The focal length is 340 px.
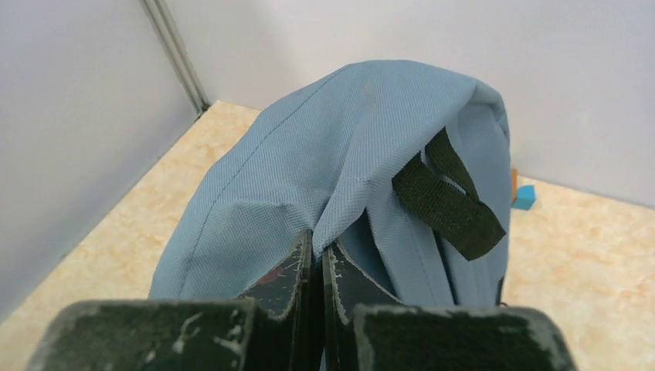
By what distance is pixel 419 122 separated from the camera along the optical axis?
15.4cm

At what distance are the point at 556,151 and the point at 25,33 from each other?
33.76 inches

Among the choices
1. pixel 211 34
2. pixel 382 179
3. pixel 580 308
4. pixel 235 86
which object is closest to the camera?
pixel 382 179

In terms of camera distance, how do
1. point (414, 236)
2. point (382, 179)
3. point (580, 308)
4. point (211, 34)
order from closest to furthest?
1. point (382, 179)
2. point (414, 236)
3. point (580, 308)
4. point (211, 34)

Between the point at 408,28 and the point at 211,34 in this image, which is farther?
the point at 211,34

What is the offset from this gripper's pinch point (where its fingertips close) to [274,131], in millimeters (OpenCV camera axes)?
(-23, -49, 22)

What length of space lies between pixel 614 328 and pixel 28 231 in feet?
3.062

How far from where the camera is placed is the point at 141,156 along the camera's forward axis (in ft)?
2.456

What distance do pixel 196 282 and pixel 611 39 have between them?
0.537 metres

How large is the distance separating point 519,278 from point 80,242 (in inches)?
29.99

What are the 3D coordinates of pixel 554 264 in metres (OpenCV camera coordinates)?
(0.349, 0.119, 0.509)

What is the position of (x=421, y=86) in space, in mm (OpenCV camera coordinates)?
(48, -52, 171)

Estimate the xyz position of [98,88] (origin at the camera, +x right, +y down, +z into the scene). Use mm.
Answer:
(-429, -186, 618)

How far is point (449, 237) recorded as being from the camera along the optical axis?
15.7 centimetres

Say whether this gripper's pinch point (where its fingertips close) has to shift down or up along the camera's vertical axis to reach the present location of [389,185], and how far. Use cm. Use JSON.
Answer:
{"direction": "up", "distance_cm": 2.2}

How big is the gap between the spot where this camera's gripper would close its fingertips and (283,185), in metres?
0.026

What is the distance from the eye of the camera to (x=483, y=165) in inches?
7.74

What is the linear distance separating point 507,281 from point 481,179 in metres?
0.380

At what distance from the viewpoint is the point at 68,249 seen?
0.648 meters

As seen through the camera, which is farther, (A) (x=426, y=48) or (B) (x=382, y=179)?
(A) (x=426, y=48)

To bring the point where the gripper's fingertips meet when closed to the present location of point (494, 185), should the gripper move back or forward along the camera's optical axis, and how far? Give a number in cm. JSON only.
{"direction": "forward", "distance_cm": 5.7}

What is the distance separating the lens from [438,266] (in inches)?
6.66

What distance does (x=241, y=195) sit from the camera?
0.150m

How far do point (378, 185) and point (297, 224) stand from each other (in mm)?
38

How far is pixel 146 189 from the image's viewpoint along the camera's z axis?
0.673m

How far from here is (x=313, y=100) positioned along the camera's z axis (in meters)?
0.182

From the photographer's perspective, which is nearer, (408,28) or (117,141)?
(408,28)
